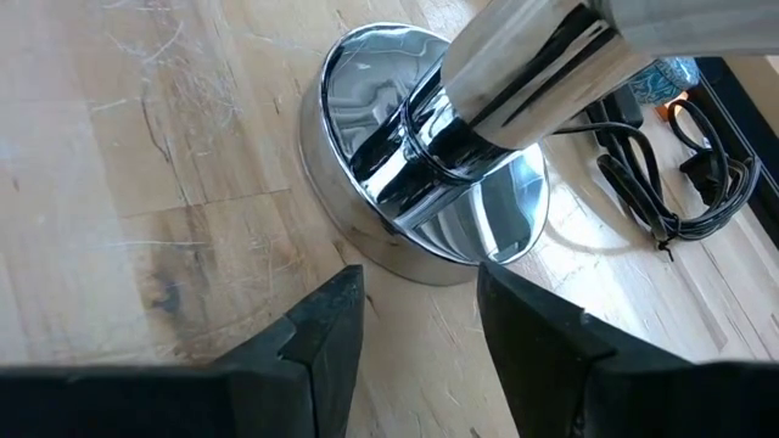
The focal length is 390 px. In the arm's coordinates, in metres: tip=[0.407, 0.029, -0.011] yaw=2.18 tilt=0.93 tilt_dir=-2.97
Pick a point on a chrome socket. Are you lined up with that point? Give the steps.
Chrome socket: at (419, 183)
Going straight down, the gripper lands at: (405, 298)
Error right in the image ≈ -0.010 m (measured in the arm's xy plane; from this camera angle, the point appears right of the landing spot)
Error up in the image ≈ 0.026 m
Image right, in the arm's axes = (cos(yaw), sin(yaw)) = (cos(2.18), sin(2.18)) = (-0.572, 0.820)
Image up, in the arm's axes = (-sin(yaw), cos(yaw)) = (-0.820, -0.572)
Move = error right × image right + error up × image up = -0.010 × (-0.572, 0.820) + 0.026 × (-0.820, -0.572) = (-0.016, -0.023) m
Target = tip + move = (0.407, 0.029) + (-0.016, -0.023) = (0.391, 0.006) m
Distance to move = √((-0.016)² + (-0.023)²) = 0.028 m
Lined up (within 0.02 m)? 0.028 ≥ 0.02, so no
